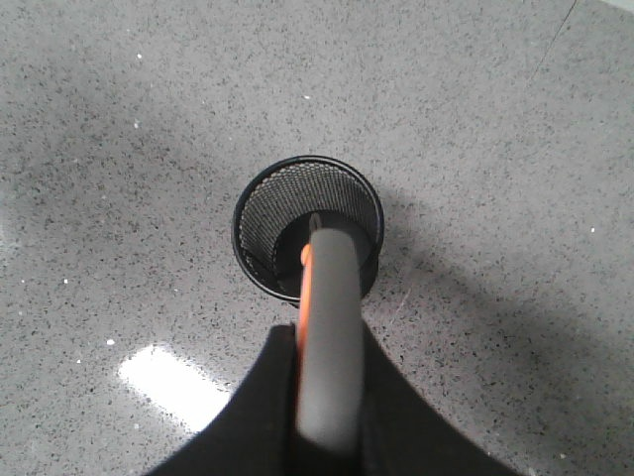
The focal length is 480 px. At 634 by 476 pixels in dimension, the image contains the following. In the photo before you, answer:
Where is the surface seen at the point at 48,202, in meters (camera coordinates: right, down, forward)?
(-0.227, -0.021, 0.408)

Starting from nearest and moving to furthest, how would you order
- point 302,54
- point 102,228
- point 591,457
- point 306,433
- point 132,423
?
point 306,433
point 591,457
point 132,423
point 102,228
point 302,54

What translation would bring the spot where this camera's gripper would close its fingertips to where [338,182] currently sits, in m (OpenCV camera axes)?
(0.011, -0.061, 0.195)

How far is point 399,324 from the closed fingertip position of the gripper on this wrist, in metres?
0.243

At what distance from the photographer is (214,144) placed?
40.9 cm

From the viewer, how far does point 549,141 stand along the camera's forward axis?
14.96 inches

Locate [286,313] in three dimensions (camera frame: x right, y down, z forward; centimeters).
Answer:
(-2.5, 6.4, 36.1)

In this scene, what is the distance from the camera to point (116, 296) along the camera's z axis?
0.378m

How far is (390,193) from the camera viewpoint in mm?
381

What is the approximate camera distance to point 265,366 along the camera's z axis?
0.092 meters

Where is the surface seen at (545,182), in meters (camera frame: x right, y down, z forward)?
(0.170, -0.034, 0.371)

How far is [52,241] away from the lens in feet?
1.303

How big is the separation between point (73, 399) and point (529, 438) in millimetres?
320

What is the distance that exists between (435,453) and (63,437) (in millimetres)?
369

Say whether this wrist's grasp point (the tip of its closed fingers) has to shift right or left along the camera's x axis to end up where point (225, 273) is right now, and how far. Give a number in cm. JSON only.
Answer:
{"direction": "left", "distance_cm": 7.4}

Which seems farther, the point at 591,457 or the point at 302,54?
the point at 302,54

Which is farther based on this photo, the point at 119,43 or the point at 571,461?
the point at 119,43

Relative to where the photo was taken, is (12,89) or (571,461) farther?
(12,89)

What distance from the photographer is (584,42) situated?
0.402 m

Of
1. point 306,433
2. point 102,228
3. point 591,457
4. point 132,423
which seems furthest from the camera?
point 102,228

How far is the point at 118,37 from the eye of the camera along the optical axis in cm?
45.2

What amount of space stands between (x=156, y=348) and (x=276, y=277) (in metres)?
0.105

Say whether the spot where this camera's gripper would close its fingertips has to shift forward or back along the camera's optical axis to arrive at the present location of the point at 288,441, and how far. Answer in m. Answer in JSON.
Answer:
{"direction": "back", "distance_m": 0.042}

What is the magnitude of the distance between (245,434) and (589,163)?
0.378 meters

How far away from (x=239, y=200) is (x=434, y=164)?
6.76 inches

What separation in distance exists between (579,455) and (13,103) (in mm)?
528

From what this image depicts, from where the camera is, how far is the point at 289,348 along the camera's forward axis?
3.86 inches
